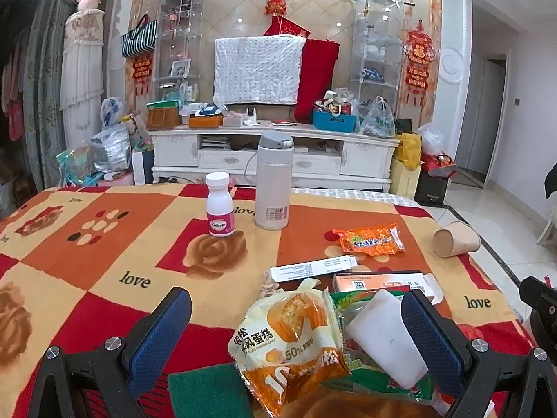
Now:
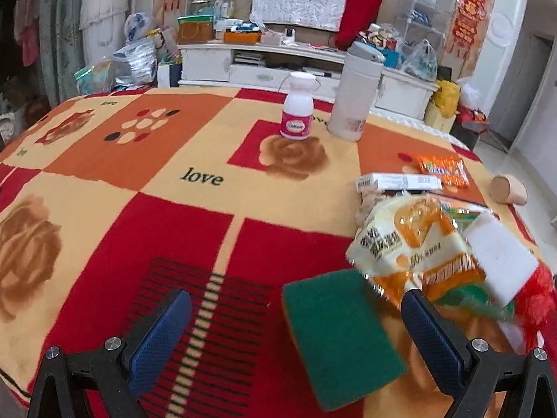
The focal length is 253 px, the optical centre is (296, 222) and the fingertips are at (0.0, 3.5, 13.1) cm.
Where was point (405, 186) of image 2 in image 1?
[308, 274]
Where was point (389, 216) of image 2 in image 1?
[261, 315]
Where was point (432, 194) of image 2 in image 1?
[343, 275]
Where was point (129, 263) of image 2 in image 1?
[77, 348]
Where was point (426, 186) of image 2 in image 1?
[336, 268]
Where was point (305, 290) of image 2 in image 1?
[186, 380]
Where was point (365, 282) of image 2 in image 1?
[239, 375]
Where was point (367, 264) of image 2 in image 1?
[241, 359]
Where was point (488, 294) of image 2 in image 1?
[389, 377]
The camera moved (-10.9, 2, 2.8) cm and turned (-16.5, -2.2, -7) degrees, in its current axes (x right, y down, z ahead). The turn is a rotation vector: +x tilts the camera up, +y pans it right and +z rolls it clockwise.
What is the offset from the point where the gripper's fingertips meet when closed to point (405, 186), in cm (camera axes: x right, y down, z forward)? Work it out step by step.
Same point in image 1: (308, 274)
Lens distortion: too large to triangulate
Estimated depth: about 29.0 cm
Right of the camera: about 13.4 cm
Down from the camera: about -4.5 cm
From the fingertips = (right, down, depth) - fingertips = (13.4, -4.5, 29.0) - (0.0, 3.5, 13.1) = (13.4, -8.0, 15.9) cm
If I closed now, would that point be between the fingertips? no
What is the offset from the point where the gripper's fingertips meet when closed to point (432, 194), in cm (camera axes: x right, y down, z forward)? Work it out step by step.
Same point in image 1: (343, 275)
Lens distortion: too large to triangulate
Estimated depth: about 30.1 cm
Right of the camera: about 18.1 cm
Down from the camera: about -3.8 cm
From the fingertips = (right, down, depth) - fingertips = (18.1, -3.8, 30.1) - (0.0, 3.5, 13.1) = (18.1, -7.3, 17.0) cm
If I closed now, would that point be between the fingertips? no
